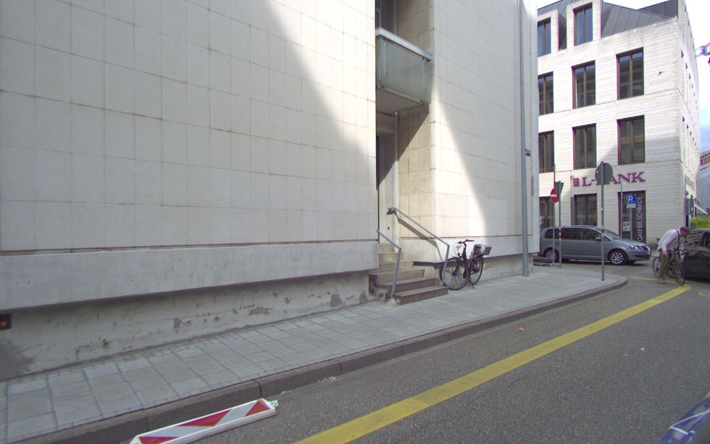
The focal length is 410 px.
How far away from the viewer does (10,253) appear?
3.98 metres

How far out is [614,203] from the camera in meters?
23.7

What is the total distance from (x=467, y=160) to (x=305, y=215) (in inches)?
205

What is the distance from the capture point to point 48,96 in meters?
4.22

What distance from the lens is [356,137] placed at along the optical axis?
7335 millimetres

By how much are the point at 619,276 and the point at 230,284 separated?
1117cm

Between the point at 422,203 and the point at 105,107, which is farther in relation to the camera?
the point at 422,203

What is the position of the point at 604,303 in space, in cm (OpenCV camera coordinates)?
(497, 158, 817)

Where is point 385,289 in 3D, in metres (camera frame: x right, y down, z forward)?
(0.58, 1.23, 7.84)

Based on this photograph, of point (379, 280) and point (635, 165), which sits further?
point (635, 165)

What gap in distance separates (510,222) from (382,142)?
4.47 metres

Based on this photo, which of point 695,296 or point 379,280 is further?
point 695,296

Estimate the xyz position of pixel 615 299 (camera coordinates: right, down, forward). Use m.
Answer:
(5.47, 1.57, 8.61)

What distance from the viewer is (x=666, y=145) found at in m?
22.1

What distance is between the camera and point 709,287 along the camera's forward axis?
32.1 feet

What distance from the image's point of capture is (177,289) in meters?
5.17

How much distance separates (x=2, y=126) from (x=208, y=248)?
2387mm

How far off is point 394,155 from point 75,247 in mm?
7012

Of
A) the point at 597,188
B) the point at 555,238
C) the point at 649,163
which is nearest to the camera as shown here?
the point at 555,238

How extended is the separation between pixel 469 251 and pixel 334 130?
486 centimetres

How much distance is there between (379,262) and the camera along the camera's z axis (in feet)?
25.1

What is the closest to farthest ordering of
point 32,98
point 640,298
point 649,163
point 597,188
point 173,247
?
point 32,98 → point 173,247 → point 640,298 → point 649,163 → point 597,188

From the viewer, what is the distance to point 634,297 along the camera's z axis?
879 centimetres
